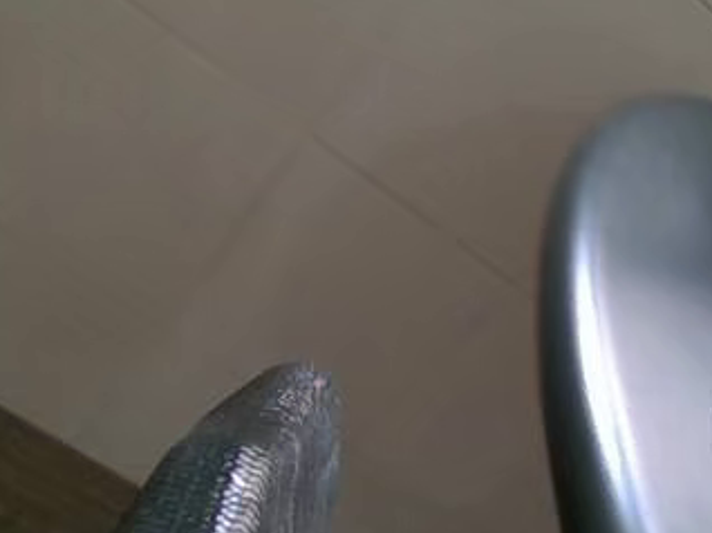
I'd like the distance from the camera to point (699, 209).
About 33.4cm
Along the viewing direction, how far away is point (701, 278)?
About 29.6cm
Need the closer of point (7, 292) and point (697, 296) to the camera.
Point (697, 296)
So how far away from us is point (68, 522) in this picture?
About 86.0cm
In terms of distance to the camera, which is greater: point (66, 330) or point (375, 166)?
Point (66, 330)
